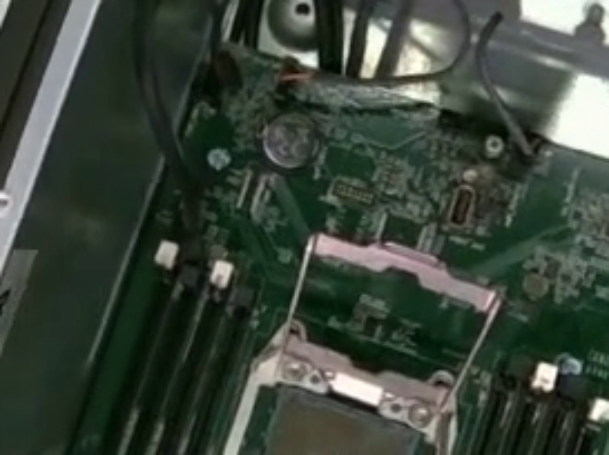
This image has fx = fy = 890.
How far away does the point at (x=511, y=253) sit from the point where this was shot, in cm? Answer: Roughly 32.3 centimetres
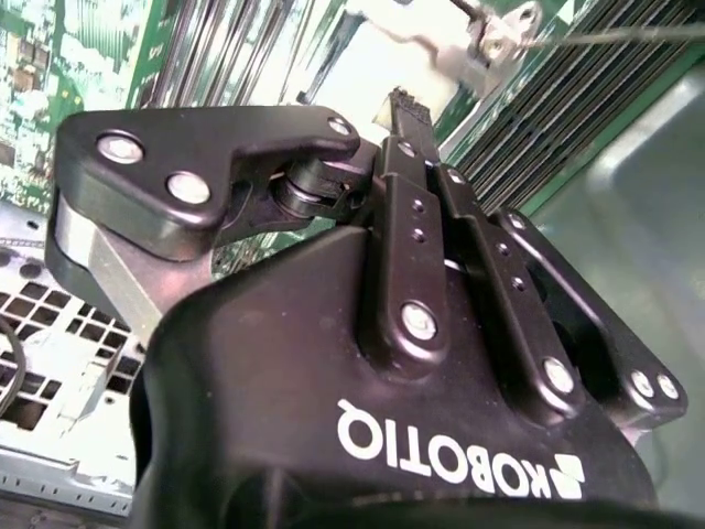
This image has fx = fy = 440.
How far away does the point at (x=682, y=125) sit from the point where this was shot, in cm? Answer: Roughly 16.0 centimetres
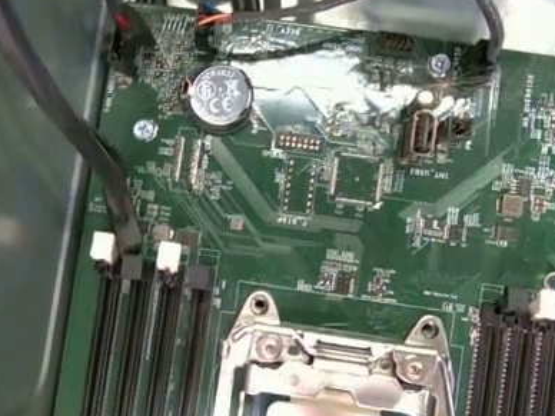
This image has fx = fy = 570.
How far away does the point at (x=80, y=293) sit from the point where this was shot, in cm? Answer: Roughly 18.5 centimetres
